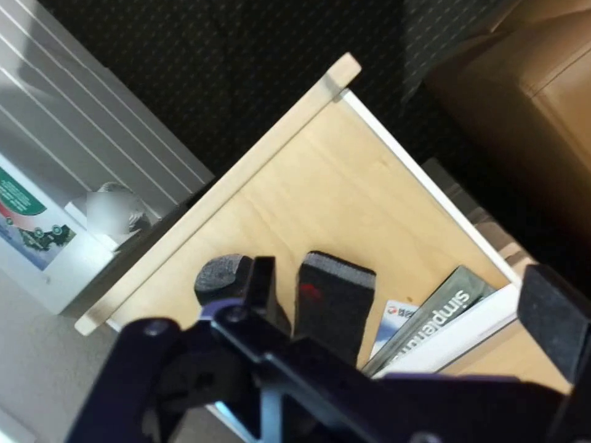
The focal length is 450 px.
Looking through the camera, the sock at column 335, row 302 is about 41.5 cm away.
Of the pair the pulled-out tray at column 349, row 178 and the spot at column 420, row 37, the one farther out is the spot at column 420, row 37.
The range from the camera to the card at column 396, row 317 is 45.0 cm.
